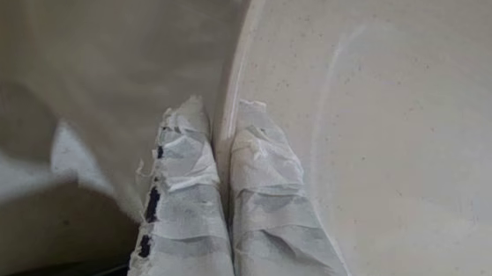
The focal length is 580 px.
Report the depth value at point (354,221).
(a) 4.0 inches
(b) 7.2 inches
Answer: (b) 7.2 inches
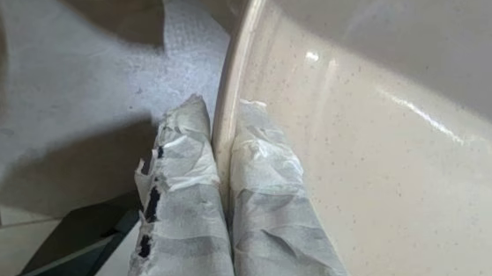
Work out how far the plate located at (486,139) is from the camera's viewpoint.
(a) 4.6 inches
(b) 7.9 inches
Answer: (b) 7.9 inches
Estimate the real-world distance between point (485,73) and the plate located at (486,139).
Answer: 0.9 inches
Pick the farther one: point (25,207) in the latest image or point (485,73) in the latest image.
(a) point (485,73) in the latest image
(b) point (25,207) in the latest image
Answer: (b) point (25,207) in the latest image
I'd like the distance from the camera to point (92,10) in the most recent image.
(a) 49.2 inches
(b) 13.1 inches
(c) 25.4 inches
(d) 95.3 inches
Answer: (c) 25.4 inches
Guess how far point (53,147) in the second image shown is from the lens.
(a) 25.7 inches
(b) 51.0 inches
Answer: (a) 25.7 inches
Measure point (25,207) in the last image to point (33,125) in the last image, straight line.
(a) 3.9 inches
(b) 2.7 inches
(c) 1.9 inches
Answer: (a) 3.9 inches
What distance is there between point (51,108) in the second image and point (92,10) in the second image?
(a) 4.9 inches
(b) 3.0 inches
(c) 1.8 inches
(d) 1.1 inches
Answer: (a) 4.9 inches
